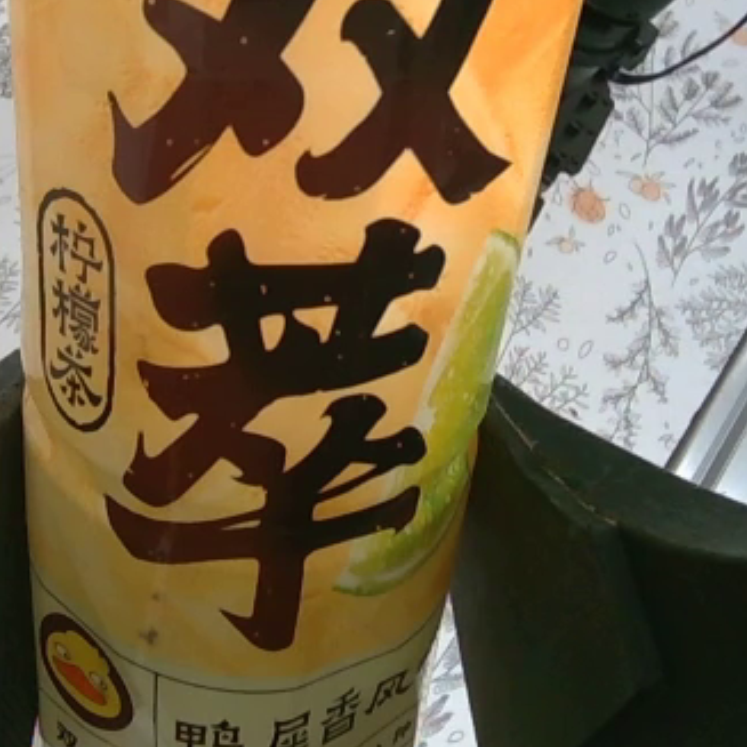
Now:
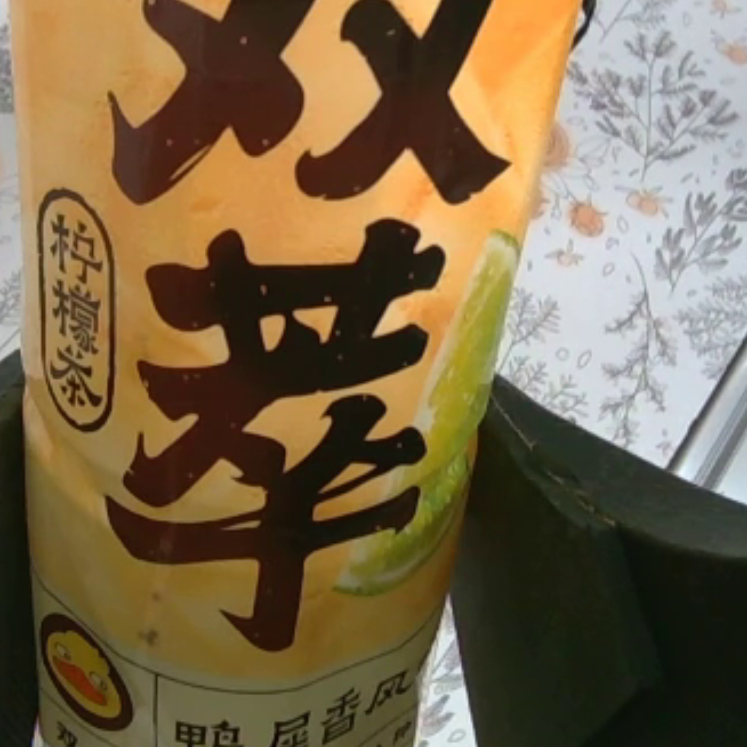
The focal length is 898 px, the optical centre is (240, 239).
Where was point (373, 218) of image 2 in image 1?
moved
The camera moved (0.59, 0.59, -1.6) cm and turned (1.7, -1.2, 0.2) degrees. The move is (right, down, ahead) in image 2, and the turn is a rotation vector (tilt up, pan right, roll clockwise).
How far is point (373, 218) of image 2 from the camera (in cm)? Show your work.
In image 1: it moved, so can't triangulate
Depth by eye ≈ 7.5 cm
